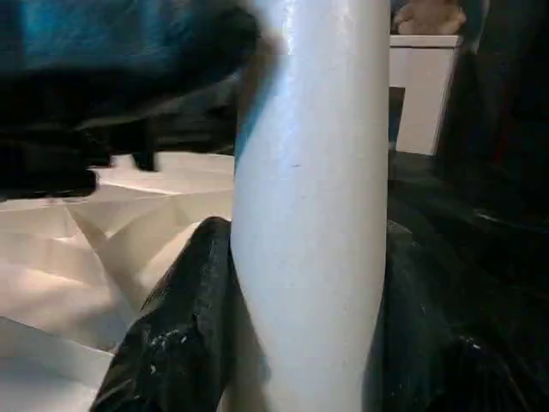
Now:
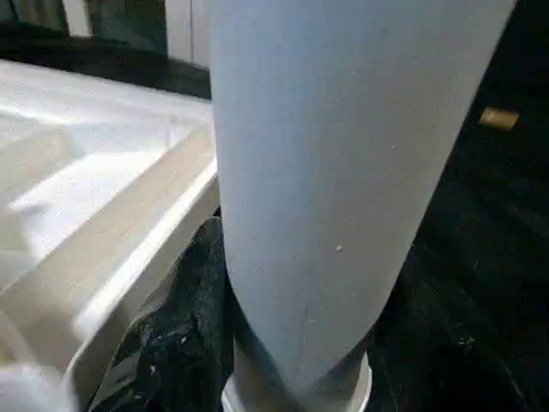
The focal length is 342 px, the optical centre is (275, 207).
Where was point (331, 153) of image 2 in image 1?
out of view
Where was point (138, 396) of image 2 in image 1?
on the gripper
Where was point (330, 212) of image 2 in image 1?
out of view
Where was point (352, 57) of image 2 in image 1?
out of view
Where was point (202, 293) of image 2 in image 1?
on the gripper
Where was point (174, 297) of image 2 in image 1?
on the gripper
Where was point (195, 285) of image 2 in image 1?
on the gripper
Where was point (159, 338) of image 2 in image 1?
on the gripper
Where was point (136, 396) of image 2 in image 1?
on the gripper
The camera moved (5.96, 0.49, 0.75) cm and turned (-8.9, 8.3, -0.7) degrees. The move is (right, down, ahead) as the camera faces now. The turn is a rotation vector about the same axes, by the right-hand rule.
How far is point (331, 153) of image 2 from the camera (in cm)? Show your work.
Same point in image 1: out of view, so can't triangulate
Depth ≈ 4.8 cm
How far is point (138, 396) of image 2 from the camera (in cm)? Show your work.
Same point in image 1: it moves with the camera, so can't triangulate
Depth ≈ 5.0 cm
